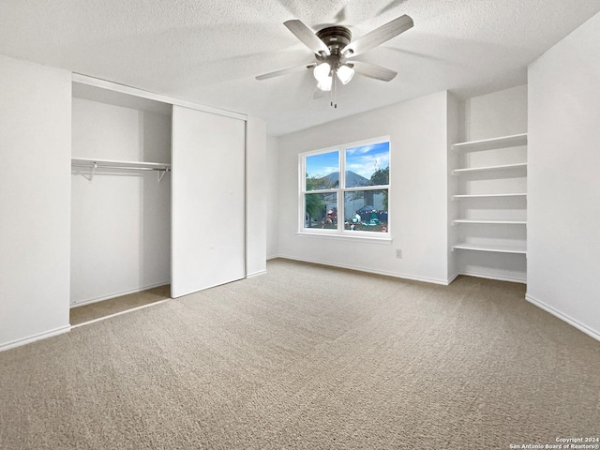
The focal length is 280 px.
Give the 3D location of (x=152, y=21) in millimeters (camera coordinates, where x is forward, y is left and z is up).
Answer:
(2062, 1079, 1490)

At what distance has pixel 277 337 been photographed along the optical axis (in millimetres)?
2426

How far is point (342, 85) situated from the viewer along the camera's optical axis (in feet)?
11.0

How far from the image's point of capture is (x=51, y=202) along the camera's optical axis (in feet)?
8.35

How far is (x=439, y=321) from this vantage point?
2.66 metres

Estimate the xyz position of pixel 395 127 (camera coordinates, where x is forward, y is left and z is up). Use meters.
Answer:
(4.14, -1.40, 1.43)

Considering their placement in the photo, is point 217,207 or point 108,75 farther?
point 217,207

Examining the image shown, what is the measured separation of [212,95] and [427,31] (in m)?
2.41

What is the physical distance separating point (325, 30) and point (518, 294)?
3.50 m

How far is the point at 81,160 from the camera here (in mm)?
3109

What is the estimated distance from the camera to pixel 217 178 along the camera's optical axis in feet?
12.9

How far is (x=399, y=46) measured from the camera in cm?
250

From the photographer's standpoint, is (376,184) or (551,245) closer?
(551,245)

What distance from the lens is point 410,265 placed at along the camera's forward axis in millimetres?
4109

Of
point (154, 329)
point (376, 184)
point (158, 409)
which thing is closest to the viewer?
point (158, 409)

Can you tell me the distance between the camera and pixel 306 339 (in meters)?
2.37

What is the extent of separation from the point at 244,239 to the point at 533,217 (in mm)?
3618

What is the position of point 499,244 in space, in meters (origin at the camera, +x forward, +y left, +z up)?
(3.82, -2.70, -0.26)

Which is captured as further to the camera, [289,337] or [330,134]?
[330,134]

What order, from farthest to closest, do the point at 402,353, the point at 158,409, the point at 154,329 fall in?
the point at 154,329, the point at 402,353, the point at 158,409

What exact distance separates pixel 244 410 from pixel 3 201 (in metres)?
2.57

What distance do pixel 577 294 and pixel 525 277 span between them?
1376 millimetres

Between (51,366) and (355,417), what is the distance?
7.03 ft
